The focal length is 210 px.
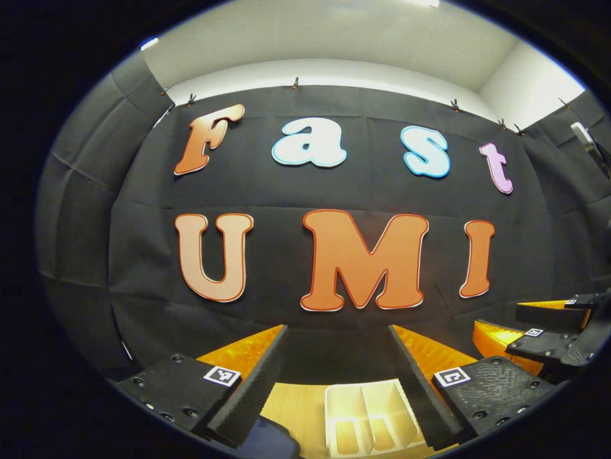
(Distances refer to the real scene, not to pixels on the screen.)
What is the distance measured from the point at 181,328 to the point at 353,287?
2.263 ft

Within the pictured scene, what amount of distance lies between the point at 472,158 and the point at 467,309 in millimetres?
699

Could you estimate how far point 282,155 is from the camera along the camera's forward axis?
63.4 centimetres

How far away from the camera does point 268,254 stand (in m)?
0.59

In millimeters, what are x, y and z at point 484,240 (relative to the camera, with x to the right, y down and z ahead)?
(661, 45, 542)

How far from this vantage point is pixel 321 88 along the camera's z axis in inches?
26.34

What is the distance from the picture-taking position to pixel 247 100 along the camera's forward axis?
0.69m

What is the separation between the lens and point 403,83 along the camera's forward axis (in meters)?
0.72

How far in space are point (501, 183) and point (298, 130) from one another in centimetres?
90.3

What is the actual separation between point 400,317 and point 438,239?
31.9 centimetres

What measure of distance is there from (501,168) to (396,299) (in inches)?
33.27

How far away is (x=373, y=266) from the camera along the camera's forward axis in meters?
0.56

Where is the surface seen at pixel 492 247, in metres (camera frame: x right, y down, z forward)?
(0.711, 0.075, 0.537)

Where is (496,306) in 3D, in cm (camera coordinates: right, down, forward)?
(78.2, 37.6, 50.7)

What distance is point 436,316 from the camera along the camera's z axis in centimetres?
53.8

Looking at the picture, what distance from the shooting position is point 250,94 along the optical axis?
699 millimetres

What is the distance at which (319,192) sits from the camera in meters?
0.61

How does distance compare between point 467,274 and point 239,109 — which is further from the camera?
point 239,109

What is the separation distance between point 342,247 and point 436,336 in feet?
1.72
